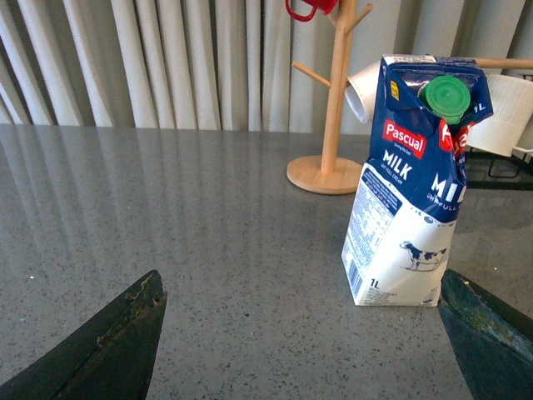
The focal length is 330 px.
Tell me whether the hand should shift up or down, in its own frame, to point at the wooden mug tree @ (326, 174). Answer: It's down in the gripper's frame.
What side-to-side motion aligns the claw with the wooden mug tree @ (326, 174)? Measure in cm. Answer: 8.5 cm to the right, approximately.
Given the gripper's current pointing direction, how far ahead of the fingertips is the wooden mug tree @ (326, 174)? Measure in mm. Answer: The wooden mug tree @ (326, 174): 390 mm.
